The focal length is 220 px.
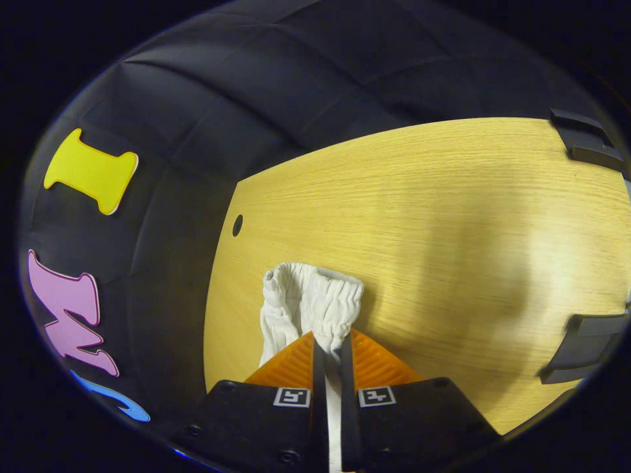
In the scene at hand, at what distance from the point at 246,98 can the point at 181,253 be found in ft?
1.846

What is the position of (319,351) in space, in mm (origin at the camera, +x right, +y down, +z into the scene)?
(1, 73, 101)

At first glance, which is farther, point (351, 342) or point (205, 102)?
point (205, 102)

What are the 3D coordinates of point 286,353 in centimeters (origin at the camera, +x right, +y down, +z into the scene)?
(-1.7, 7.3, 9.9)

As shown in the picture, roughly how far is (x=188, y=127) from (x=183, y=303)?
22.16 inches

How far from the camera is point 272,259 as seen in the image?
28.4 cm

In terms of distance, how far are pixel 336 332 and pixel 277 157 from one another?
0.679 m

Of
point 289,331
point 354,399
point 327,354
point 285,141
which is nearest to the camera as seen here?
point 354,399

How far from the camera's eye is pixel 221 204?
1.832ft

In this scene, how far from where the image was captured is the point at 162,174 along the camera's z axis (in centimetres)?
43.8

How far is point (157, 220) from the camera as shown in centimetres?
43.6

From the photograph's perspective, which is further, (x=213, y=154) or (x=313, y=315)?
(x=213, y=154)

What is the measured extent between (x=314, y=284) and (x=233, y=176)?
1.838 feet

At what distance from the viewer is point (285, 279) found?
0.545 ft

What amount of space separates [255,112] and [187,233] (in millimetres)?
473

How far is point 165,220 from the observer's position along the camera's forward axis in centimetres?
45.4

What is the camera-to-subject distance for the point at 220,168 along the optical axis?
0.556 metres

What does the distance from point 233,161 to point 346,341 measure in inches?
24.98

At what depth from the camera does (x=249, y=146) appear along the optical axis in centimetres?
60.0

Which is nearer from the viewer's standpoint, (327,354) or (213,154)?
(327,354)

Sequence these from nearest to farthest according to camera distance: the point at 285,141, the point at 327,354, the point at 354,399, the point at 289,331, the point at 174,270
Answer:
the point at 354,399 → the point at 327,354 → the point at 289,331 → the point at 174,270 → the point at 285,141

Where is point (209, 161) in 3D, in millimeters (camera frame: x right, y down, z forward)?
(-319, -251, 535)

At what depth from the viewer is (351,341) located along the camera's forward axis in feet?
0.352
